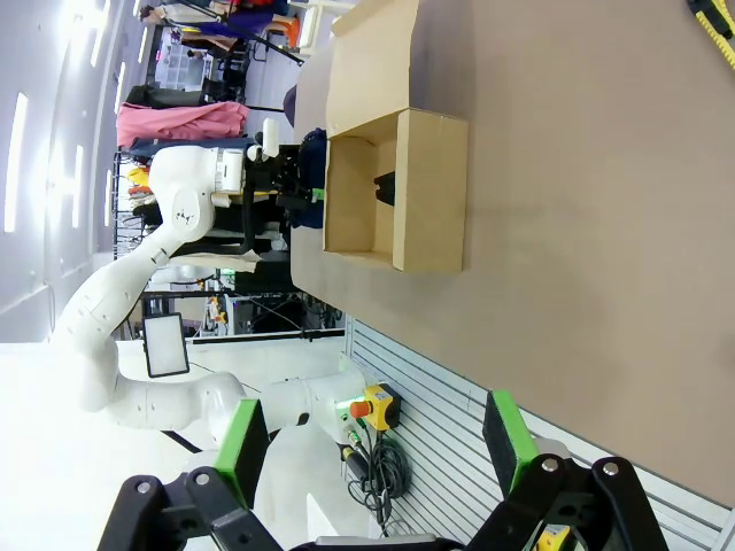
[request] Taking the point at (53, 417) as the closer one, how much farther is the point at (301, 51) (cm)?
[reply] Around 104 centimeters
[request] How far away does the point at (370, 284) sit from the point where this was shot (cm)?
[reply] Around 70 centimeters
[request] In this picture, how far from the camera is the point at (409, 473) (cm)?
[reply] Around 85 centimeters
[request] If you measured straight from the point at (621, 257) to the point at (53, 417) with a ruler, what would you get (cm)?
[reply] Around 190 centimeters
[request] I want to know how far the point at (621, 257) is from the camera. I need it in cm.
[reply] Around 30 centimeters
[request] From the camera, how far is the point at (703, 253) (cm)?
[reply] Around 23 centimeters
[request] depth of the point at (673, 91)
I need it in cm.
[reply] Around 23 centimeters
